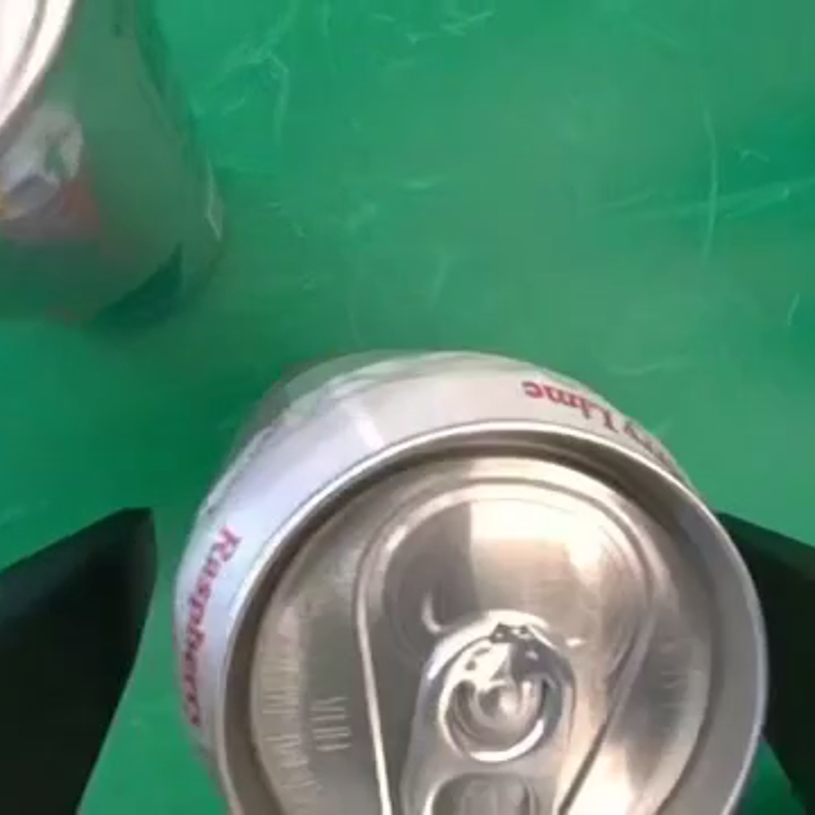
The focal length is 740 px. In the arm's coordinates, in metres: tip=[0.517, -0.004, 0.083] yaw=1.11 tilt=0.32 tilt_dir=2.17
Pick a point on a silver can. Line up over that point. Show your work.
Silver can: at (467, 612)
Going straight down, the gripper lands at: (427, 542)
Gap right in the picture ≈ -0.004 m
Gap up in the picture ≈ 0.000 m
Picture right, in the arm's axes = (cos(yaw), sin(yaw)) = (cos(1.11), sin(1.11)) = (0.445, 0.896)
Picture up, in the arm's axes = (-sin(yaw), cos(yaw)) = (-0.896, 0.445)
Move = gap right * picture right + gap up * picture up = -0.004 * (0.445, 0.896) + 0.000 * (-0.896, 0.445) = (-0.002, -0.004) m
Goal = tip + move = (0.517, -0.004) + (-0.002, -0.004) = (0.515, -0.008) m
Length of the move = sqrt((-0.002)^2 + (-0.004)^2) = 0.004 m
Lined up before the move (within 0.02 m)? 0.004 < 0.02, so yes
